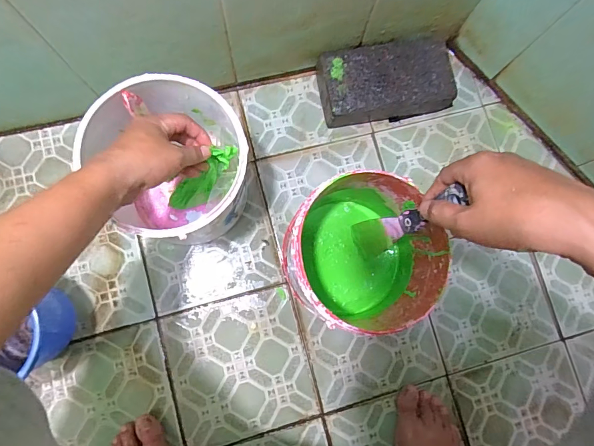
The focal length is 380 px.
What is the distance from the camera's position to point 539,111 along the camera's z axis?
634mm

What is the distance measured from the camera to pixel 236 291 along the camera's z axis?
0.59m

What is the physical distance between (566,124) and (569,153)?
5.5 centimetres

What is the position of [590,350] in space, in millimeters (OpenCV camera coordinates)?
(481, 209, 620)

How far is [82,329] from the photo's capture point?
1.851 feet

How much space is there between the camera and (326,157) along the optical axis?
2.082ft

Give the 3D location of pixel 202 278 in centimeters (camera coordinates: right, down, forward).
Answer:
(-14.7, 8.7, 59.1)

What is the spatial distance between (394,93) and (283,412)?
51.9cm

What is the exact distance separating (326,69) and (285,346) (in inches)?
17.12

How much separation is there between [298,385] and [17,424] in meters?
0.37

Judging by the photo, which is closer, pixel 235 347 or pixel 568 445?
pixel 568 445

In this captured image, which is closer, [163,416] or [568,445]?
[568,445]

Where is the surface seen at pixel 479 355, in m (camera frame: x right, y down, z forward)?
(0.292, 0.212, 0.606)

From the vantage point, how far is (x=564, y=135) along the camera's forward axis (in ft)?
2.08

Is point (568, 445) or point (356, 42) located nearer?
point (568, 445)

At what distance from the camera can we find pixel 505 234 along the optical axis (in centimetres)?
26.4

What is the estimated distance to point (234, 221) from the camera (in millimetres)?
600

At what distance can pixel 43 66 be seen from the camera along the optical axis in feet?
1.56

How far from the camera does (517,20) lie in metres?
0.55

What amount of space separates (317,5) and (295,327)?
0.46m

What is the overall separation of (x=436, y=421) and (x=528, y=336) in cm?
20.8

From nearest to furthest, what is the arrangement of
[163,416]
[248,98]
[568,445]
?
[568,445], [163,416], [248,98]

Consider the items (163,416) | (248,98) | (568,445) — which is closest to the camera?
(568,445)
